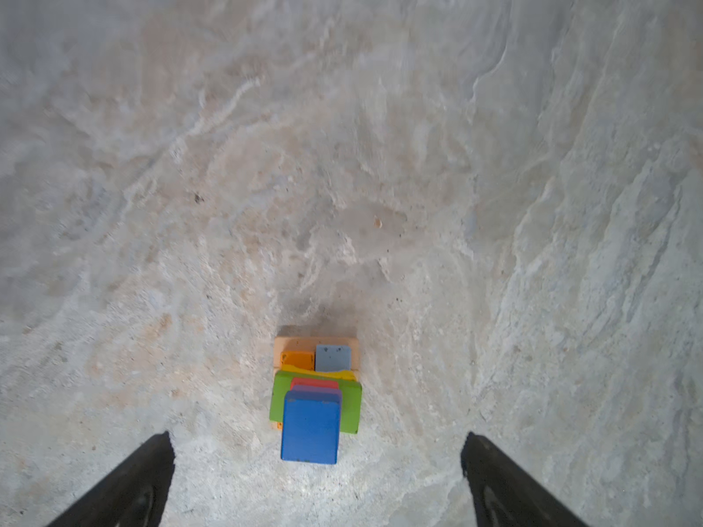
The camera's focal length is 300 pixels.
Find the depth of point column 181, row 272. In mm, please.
263
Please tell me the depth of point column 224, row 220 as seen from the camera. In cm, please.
27.5
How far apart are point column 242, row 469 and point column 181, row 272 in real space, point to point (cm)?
17.7
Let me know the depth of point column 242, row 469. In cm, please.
24.5
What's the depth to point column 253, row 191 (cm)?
28.2
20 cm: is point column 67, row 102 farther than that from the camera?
yes
